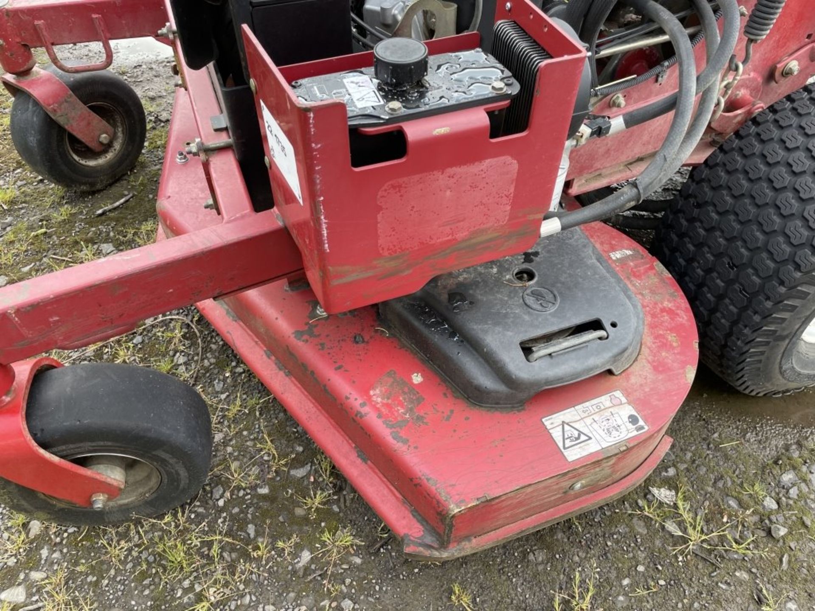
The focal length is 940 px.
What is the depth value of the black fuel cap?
0.96 m
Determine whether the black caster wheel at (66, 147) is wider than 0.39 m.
no
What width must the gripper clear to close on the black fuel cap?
0.05 m
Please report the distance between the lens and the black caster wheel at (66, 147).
1.80 m
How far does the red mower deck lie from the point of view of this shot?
1.22 m
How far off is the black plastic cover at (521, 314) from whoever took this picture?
1.23 m
